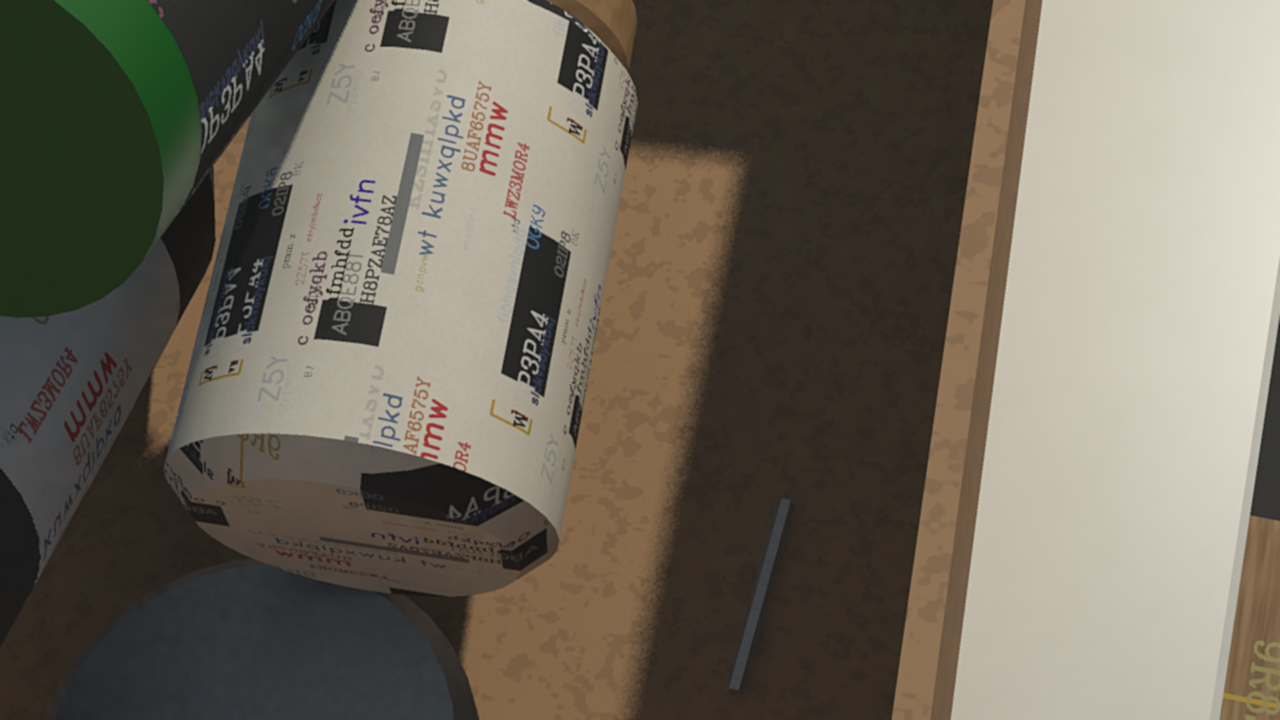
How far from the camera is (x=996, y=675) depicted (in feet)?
1.63

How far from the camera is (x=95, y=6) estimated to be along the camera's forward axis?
343 mm

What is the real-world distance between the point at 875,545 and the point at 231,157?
0.597 feet

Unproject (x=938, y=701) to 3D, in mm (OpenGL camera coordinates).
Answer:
(42, -48, -348)

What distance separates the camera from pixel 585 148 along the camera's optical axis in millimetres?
454

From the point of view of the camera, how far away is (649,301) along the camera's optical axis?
549 millimetres

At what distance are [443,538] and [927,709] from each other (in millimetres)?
145

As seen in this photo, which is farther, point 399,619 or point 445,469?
point 399,619

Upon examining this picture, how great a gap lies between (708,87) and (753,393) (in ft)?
0.28

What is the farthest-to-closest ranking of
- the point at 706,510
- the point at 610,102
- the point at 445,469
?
1. the point at 706,510
2. the point at 610,102
3. the point at 445,469

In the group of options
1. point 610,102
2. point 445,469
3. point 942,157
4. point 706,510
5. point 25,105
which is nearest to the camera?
point 25,105

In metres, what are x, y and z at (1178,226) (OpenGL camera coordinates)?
(0.121, 0.030, -0.554)

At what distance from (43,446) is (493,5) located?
11.4cm

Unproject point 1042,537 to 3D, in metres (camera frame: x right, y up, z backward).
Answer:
(0.084, -0.037, -0.514)

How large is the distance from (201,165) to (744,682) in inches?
7.07

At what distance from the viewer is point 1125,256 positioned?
0.55m

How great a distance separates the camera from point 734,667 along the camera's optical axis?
49.5 cm

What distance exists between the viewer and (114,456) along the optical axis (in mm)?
537

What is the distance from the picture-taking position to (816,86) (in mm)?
579

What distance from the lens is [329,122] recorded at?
0.44m

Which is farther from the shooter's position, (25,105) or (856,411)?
(856,411)

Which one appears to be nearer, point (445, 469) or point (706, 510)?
point (445, 469)

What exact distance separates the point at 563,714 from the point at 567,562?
0.04 meters
